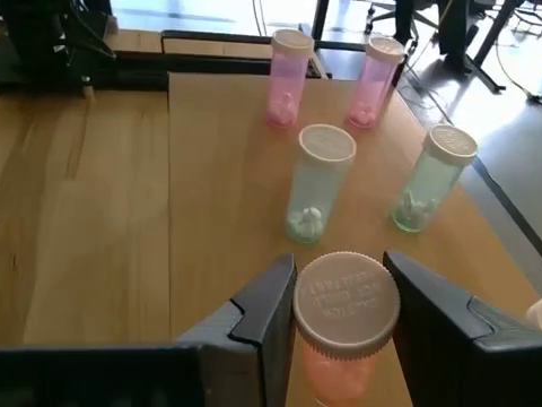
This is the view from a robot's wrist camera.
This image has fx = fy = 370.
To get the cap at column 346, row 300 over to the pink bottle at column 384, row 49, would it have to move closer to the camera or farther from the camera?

farther

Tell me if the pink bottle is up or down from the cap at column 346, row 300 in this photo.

up

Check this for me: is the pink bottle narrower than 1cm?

nope

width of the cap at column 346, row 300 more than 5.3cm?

nope

